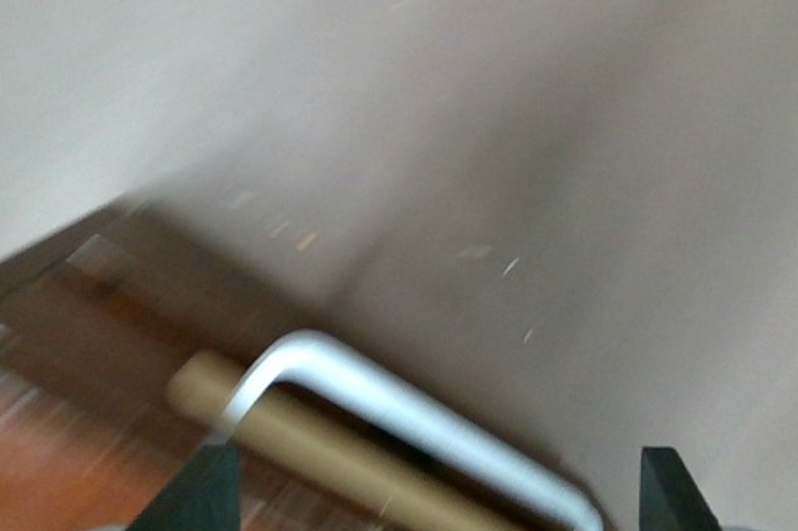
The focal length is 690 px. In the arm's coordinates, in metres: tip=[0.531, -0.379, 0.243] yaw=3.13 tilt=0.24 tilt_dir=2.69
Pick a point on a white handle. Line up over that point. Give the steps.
White handle: at (308, 357)
Going straight down, the gripper lands at: (372, 234)
Error right in the picture ≈ -0.034 m
Error up in the picture ≈ -0.006 m
Picture right, in the arm's axes = (cos(yaw), sin(yaw)) = (cos(3.13), sin(3.13)) = (-1.000, 0.012)
Picture up, in the arm's axes = (-sin(yaw), cos(yaw)) = (-0.012, -1.000)
Move = error right · picture right + error up · picture up = -0.034 · (-1.000, 0.012) + (-0.006) · (-0.012, -1.000) = (0.034, 0.006) m
New position = tip + move = (0.531, -0.379) + (0.034, 0.006) = (0.565, -0.373) m
Distance to move = √(0.034² + 0.006²) = 0.035 m
Already lined up (within 0.02 m)? 0.035 ≥ 0.02, so no
